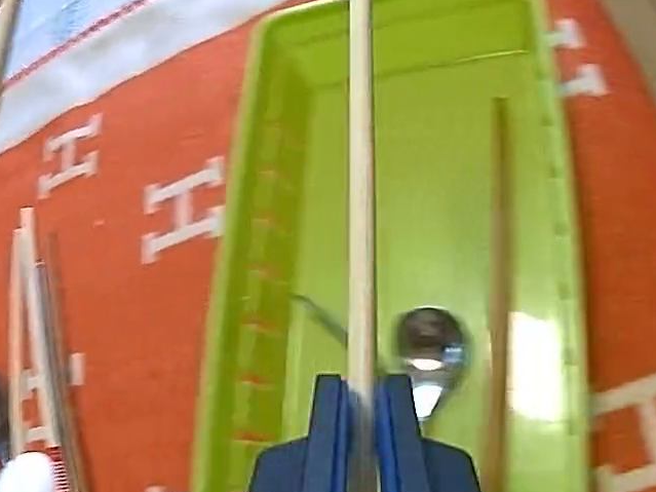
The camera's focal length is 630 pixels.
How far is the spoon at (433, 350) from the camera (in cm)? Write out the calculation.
True size: about 3.2 cm
Opposite edges: (420, 307), (447, 397)
Size in the image = sqrt((447 - 420)^2 + (397 - 307)^2) = 94 px
Depth = focal length * true size / size in the image = 630 * 3.2 / 94 = 21.4 cm
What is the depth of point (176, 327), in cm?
26.5
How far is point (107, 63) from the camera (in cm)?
37.0
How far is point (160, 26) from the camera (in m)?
0.36
